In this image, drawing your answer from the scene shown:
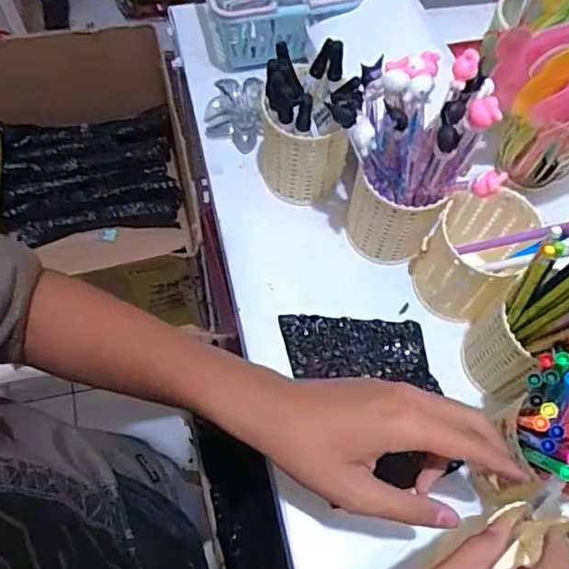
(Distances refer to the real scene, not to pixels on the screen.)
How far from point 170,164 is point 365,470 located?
78.9 cm

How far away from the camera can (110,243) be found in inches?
38.79

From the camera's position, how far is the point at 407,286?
0.548 meters

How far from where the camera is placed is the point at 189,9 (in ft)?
2.305

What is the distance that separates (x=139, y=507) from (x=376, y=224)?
0.332 meters

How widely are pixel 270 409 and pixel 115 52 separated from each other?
69.0 centimetres

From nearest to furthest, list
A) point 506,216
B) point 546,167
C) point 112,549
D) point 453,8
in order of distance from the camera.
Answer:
point 112,549
point 506,216
point 546,167
point 453,8

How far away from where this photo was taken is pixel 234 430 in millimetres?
367

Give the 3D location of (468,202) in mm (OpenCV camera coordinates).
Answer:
(159, -70, 501)

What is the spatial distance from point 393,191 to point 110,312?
0.881 feet

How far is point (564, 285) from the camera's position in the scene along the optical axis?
0.400 meters

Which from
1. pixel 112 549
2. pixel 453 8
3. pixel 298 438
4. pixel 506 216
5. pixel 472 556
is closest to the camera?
pixel 472 556

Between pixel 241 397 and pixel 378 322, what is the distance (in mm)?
200

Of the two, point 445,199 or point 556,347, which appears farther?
point 445,199

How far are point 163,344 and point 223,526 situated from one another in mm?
445

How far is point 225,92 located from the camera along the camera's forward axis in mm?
600

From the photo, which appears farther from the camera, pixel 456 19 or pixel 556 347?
pixel 456 19

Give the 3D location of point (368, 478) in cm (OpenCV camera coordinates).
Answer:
(5.2, 12.1, 34.9)

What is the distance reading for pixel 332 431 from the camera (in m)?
0.351

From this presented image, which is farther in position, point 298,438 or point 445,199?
point 445,199

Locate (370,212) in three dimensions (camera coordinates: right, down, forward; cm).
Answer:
(7.4, -6.1, 50.0)

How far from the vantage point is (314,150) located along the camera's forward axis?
1.689 feet

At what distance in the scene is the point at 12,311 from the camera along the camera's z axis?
42.7cm
